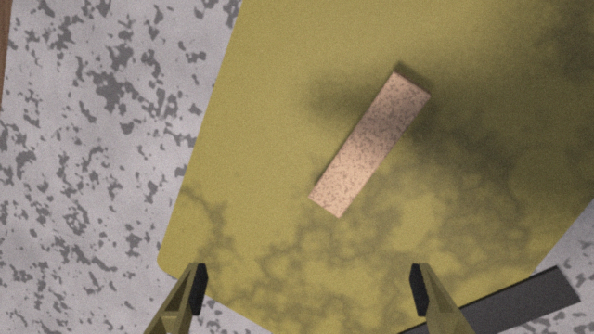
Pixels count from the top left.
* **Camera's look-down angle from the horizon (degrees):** 66
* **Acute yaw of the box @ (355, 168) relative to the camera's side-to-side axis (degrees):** 59
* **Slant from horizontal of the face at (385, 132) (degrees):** 0
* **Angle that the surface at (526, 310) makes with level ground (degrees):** 0
